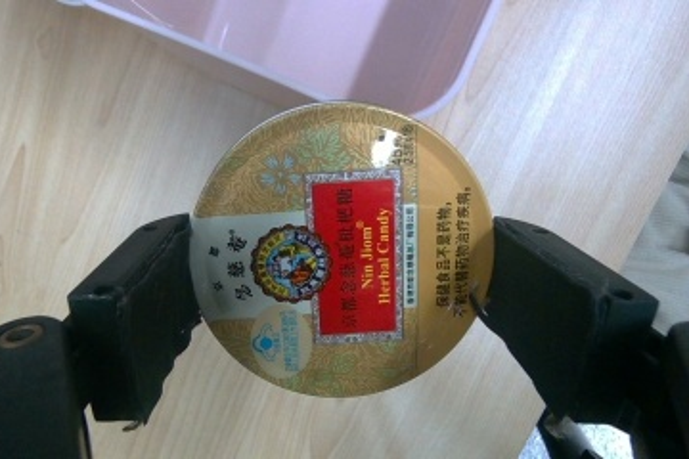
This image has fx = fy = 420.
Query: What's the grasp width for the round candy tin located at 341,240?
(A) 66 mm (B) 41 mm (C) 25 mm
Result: (A)
